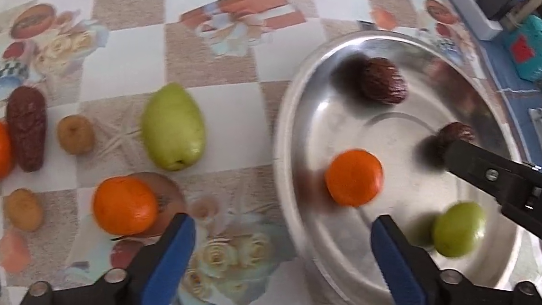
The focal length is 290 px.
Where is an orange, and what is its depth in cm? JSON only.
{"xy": [355, 171], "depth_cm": 17.5}
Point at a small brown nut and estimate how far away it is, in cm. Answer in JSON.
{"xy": [76, 137], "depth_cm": 14.3}
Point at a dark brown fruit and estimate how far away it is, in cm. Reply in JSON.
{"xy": [382, 81], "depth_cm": 20.8}
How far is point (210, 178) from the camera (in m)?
0.176
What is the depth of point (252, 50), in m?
0.218
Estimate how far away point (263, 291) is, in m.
0.157
